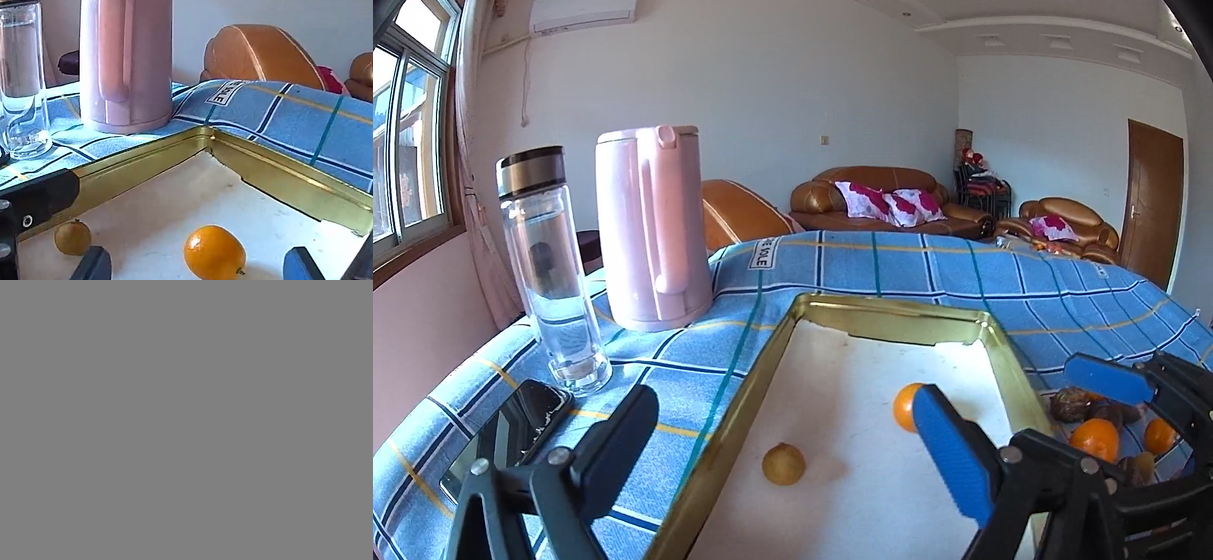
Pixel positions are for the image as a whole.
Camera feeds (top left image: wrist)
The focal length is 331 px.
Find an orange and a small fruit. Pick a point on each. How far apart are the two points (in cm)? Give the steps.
Orange: at (213, 253), depth: about 19.7 cm
Small fruit: at (72, 237), depth: about 21.6 cm
Difference in the image plane: about 9.7 cm
Depth difference = 21.6 - 19.7 = 1.9 cm
Total distance = sqrt(difference in the image plane^2 + depth difference^2) = sqrt(9.7^2 + 1.9^2) = 9.9 cm
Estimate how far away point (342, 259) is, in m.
0.231
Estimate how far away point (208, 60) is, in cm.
195.6
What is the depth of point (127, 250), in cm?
23.5
